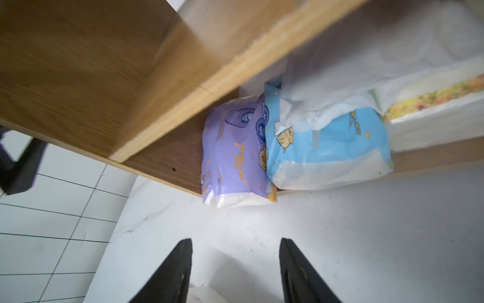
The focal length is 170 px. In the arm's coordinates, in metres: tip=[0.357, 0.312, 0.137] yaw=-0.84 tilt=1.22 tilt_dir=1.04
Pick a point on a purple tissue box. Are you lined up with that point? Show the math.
Purple tissue box: at (236, 149)
Spot straight below the gripper: (312, 266)
Gap right in the picture ≈ -0.035 m
Gap up in the picture ≈ 0.105 m
Picture right, in the arm's axes = (cos(yaw), sin(yaw)) = (cos(-0.84), sin(-0.84)) = (0.667, -0.745)
Picture up, in the arm's axes = (-sin(yaw), cos(yaw)) = (0.745, 0.667)
Move = gap right × picture right + gap up × picture up = -0.035 × (0.667, -0.745) + 0.105 × (0.745, 0.667) = (0.055, 0.096) m
New position = tip + move = (0.357, 0.312) + (0.055, 0.096) = (0.412, 0.408) m
Length of the move = √(0.055² + 0.096²) = 0.111 m
Lined up (within 0.02 m)? 0.111 ≥ 0.02, so no
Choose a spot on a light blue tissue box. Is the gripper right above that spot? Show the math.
Light blue tissue box: at (327, 146)
Spot straight below the gripper: (312, 266)
Gap right in the picture ≈ 0.055 m
Gap up in the picture ≈ 0.069 m
Picture right, in the arm's axes = (cos(yaw), sin(yaw)) = (cos(-0.84), sin(-0.84)) = (0.667, -0.745)
Picture up, in the arm's axes = (-sin(yaw), cos(yaw)) = (0.745, 0.667)
Move = gap right × picture right + gap up × picture up = 0.055 × (0.667, -0.745) + 0.069 × (0.745, 0.667) = (0.088, 0.005) m
New position = tip + move = (0.357, 0.312) + (0.088, 0.005) = (0.445, 0.317) m
Length of the move = √(0.088² + 0.005²) = 0.088 m
Lined up (within 0.02 m)? 0.088 ≥ 0.02, so no
